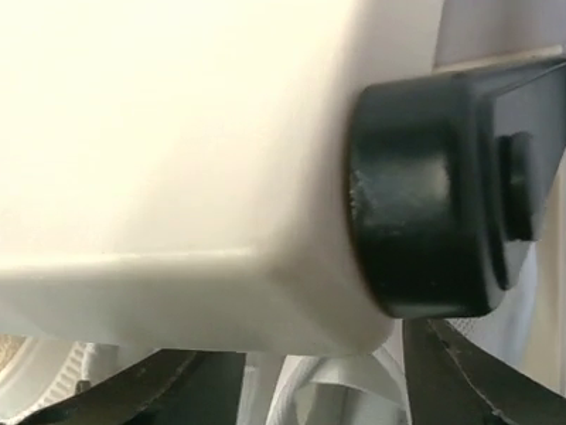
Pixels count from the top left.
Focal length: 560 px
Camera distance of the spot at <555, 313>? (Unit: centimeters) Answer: 22.7cm
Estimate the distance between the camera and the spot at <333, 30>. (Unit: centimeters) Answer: 6.2cm
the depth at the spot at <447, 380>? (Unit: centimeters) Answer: 8.9cm
